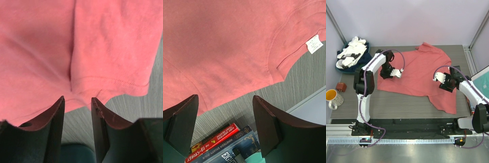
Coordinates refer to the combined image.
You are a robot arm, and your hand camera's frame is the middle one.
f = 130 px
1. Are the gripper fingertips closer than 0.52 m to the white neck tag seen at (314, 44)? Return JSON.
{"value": true}
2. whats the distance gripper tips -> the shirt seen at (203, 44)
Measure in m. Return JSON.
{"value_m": 0.082}
